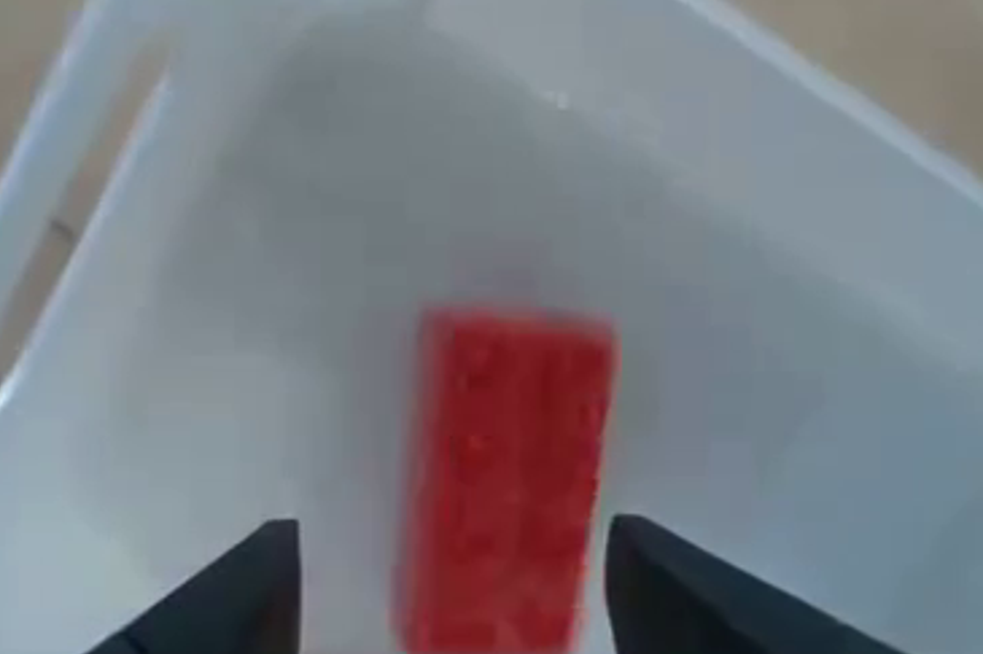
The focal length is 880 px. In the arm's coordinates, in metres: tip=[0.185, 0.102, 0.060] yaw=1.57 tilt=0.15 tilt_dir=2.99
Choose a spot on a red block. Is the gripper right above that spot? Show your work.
Red block: at (491, 534)
Where the gripper would land: (424, 424)
Error right in the image: about 0.010 m
Error up in the image: about -0.013 m
Image right, in the arm's axes = (cos(yaw), sin(yaw)) = (cos(1.57), sin(1.57)) = (0.001, 1.000)
Image up, in the arm's axes = (-sin(yaw), cos(yaw)) = (-1.000, 0.001)
Move = error right * image right + error up * image up = 0.010 * (0.001, 1.000) + (-0.013) * (-1.000, 0.001) = (0.013, 0.010) m
New position = tip + move = (0.185, 0.102) + (0.013, 0.010) = (0.198, 0.112) m
Distance to move = sqrt(0.013^2 + 0.010^2) = 0.016 m
Lined up (within 0.02 m)? 0.016 < 0.02, so yes
